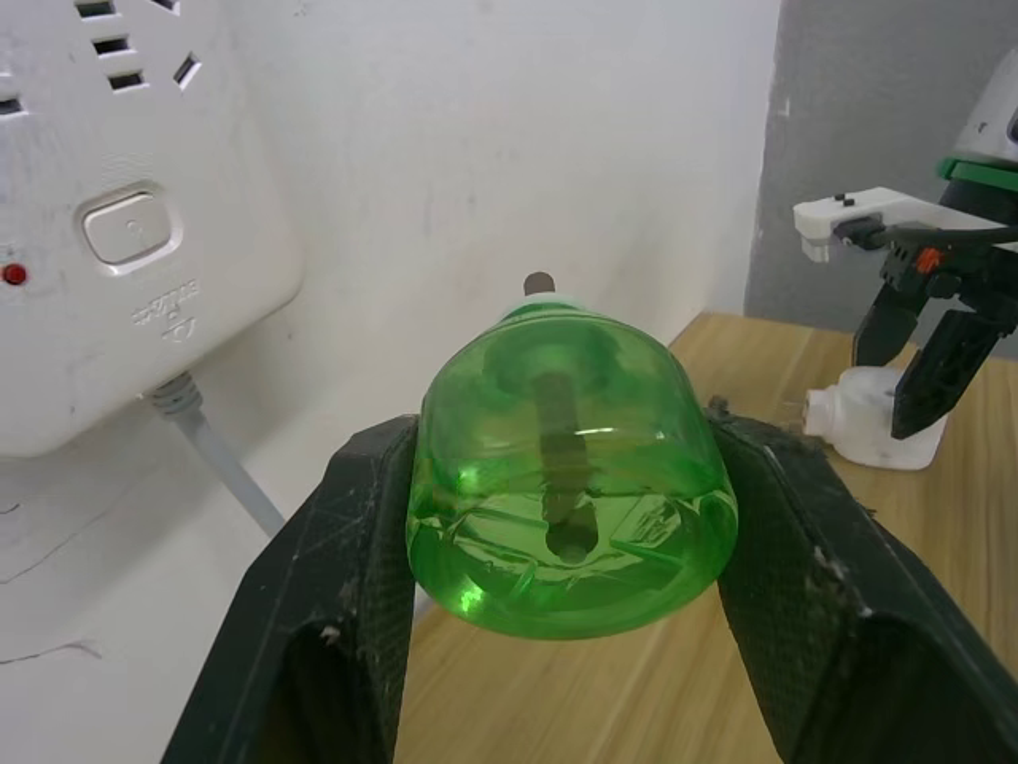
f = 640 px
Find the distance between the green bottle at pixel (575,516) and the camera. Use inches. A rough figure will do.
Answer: 3 inches.
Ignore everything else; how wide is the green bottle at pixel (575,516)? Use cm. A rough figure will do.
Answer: Close to 4 centimeters.
